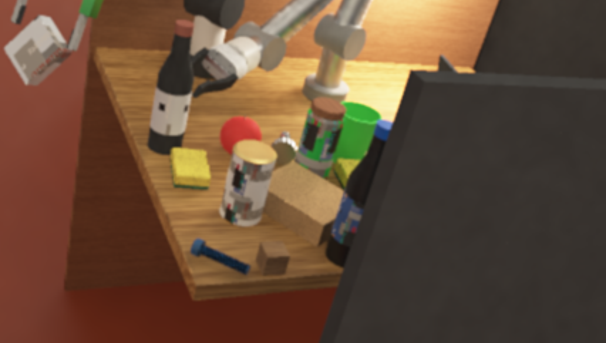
farther from lens, the spot at pixel x=214, y=36 or the box at pixel x=303, y=202: spot at pixel x=214, y=36
the cup at pixel x=356, y=131 range from camera (meters): 1.32
the bolt at pixel x=218, y=256 distance to camera (meters): 1.02
measured depth of the block at pixel x=272, y=258 (meters): 1.03
the bolt at pixel x=218, y=256 to the block at pixel x=272, y=258 straight line (meters): 0.08
estimated depth of the spot at pixel x=221, y=57 (meters): 1.35
the spot at pixel x=347, y=155 camera distance (meters): 1.35
